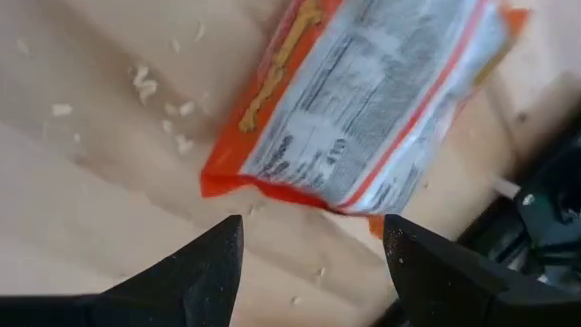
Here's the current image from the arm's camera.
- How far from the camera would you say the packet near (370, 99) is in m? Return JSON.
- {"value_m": 0.138}
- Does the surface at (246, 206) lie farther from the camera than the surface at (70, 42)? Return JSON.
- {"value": true}
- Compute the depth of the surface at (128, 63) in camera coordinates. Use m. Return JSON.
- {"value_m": 0.123}
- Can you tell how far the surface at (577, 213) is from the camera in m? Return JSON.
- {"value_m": 0.277}
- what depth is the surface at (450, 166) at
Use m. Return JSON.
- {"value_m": 0.231}
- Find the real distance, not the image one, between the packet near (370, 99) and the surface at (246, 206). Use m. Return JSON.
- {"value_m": 0.084}
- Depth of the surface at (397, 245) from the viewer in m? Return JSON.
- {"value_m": 0.095}
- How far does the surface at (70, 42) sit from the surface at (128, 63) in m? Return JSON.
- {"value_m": 0.019}
